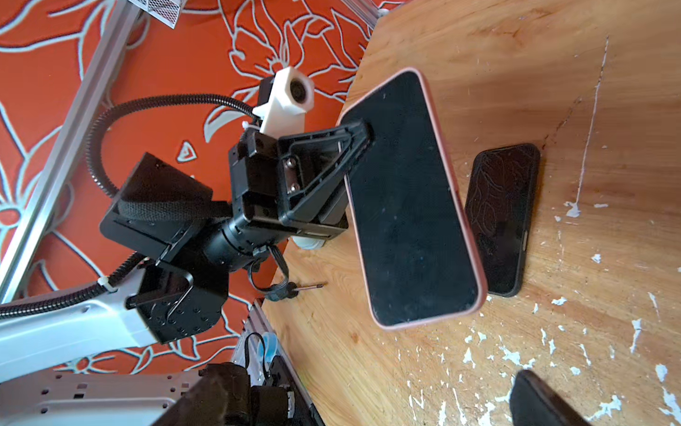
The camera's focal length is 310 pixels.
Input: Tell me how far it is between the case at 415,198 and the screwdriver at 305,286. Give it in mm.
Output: ~461 mm
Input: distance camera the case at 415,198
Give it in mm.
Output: ~198 mm
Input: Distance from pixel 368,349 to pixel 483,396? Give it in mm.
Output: ~173 mm
